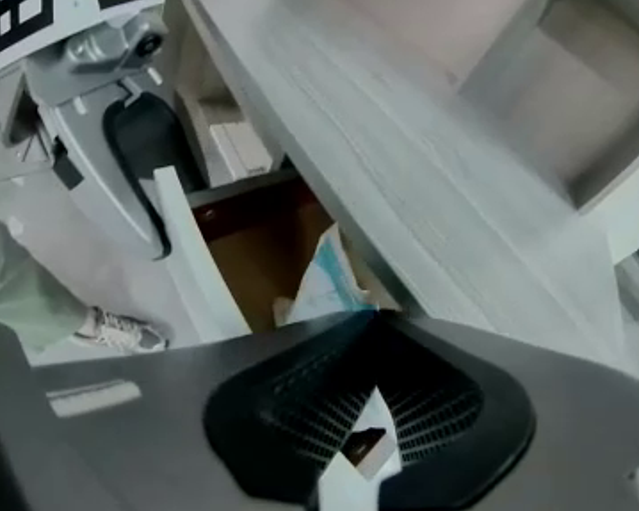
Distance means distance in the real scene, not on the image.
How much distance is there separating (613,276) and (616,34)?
37.8 centimetres

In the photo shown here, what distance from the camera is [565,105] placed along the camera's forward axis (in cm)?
27.2

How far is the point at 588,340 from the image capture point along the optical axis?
12.2 cm

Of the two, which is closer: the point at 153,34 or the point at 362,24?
the point at 153,34

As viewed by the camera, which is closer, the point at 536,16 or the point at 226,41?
the point at 226,41

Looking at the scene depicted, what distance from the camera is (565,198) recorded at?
256 millimetres

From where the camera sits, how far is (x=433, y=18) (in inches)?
14.44

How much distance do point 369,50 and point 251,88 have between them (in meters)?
0.203

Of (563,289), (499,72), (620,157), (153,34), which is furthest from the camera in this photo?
(499,72)

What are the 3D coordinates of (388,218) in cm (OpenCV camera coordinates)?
(3.1, -1.6, 11.8)

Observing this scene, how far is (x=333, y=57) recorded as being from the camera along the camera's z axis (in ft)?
0.643

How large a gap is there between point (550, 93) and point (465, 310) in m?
0.456

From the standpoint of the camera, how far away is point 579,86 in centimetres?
23.9

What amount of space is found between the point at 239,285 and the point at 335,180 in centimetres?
13.1

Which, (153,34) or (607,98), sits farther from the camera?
(607,98)

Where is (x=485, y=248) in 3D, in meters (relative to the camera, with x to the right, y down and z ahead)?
(0.090, 0.000, 0.132)

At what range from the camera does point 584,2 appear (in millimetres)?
159

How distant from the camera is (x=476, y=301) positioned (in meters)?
0.110

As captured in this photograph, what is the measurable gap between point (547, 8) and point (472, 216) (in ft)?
1.451

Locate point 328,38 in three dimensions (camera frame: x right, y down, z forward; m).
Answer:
(-0.001, -0.221, 0.221)

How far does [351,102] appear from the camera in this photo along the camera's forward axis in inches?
6.42

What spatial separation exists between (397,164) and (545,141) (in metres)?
0.403

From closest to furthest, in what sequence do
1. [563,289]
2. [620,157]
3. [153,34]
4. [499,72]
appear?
[153,34], [563,289], [620,157], [499,72]
